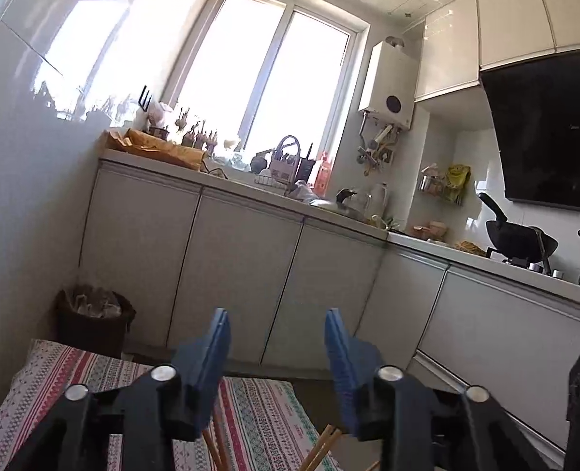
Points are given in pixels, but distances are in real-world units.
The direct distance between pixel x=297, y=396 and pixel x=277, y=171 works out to 1.13 m.
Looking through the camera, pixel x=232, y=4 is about 1.50 m away.
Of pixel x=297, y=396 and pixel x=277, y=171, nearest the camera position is pixel x=297, y=396.
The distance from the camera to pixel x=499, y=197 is 1.25 m.
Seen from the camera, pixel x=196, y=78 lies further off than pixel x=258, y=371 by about 0.35 m.
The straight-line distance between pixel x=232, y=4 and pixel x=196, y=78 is 0.63 m.
